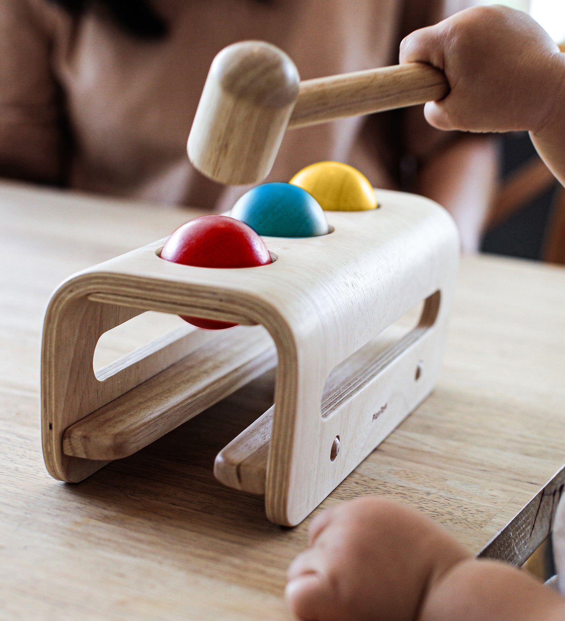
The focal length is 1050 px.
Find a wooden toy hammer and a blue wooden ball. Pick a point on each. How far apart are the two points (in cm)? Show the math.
Wooden toy hammer: pixel (284, 102), depth ≈ 44.4 cm
Blue wooden ball: pixel (281, 212), depth ≈ 55.3 cm
Difference across the image ≈ 3.6 cm
Depth difference = 55.3 − 44.4 = 10.9 cm
Total distance = √(difference across the image² + depth difference²) = √(3.6² + 10.9²) = 11.5 cm
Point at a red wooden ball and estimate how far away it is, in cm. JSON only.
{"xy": [216, 251], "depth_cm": 49.6}
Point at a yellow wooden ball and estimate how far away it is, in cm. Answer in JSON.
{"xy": [337, 186], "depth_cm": 62.2}
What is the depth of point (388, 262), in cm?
56.0
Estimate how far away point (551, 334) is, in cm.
77.6
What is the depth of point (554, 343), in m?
0.760
